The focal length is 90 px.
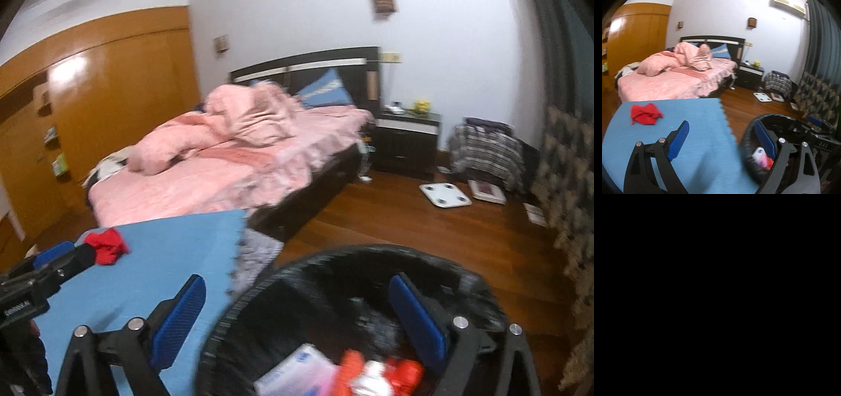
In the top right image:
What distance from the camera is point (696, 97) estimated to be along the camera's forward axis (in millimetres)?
850

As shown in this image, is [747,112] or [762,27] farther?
[762,27]

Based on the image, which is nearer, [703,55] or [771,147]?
[771,147]

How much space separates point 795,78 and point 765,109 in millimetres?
1258

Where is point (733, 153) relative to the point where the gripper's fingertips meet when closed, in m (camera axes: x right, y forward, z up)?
(0.034, 0.104, -0.131)

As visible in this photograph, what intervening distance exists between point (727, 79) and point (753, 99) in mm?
576

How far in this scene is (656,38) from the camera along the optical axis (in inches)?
80.26

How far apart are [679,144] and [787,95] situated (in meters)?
2.167

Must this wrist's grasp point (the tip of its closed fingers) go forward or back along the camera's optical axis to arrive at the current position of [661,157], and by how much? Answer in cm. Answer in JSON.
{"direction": "back", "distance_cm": 8.5}

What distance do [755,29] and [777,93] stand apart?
1.526 m

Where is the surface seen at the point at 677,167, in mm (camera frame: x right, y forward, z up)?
(-118, 167, -180)

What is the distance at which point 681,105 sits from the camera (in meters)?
0.385

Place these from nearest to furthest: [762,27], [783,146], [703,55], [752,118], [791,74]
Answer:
[783,146]
[703,55]
[752,118]
[762,27]
[791,74]

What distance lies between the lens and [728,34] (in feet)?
5.905

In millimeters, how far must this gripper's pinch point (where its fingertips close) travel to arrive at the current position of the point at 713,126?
203

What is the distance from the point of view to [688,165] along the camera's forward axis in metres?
0.181

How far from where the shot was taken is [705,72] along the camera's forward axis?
104.3 centimetres

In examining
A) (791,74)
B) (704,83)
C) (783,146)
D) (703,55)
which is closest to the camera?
(783,146)

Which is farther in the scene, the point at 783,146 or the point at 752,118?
the point at 752,118

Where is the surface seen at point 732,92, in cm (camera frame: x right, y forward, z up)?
(18.7, 167.4, 10.9)

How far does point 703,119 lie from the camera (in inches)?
13.29

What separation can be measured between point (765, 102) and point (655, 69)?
1.679 meters

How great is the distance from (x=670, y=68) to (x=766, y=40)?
77.10 inches

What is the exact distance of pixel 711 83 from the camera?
3.428 ft

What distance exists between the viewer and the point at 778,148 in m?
0.060

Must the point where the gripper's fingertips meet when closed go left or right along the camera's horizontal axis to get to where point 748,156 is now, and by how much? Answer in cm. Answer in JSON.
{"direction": "right", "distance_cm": 7.3}

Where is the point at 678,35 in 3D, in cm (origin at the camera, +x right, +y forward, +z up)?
(-143.6, 223.7, 205.1)
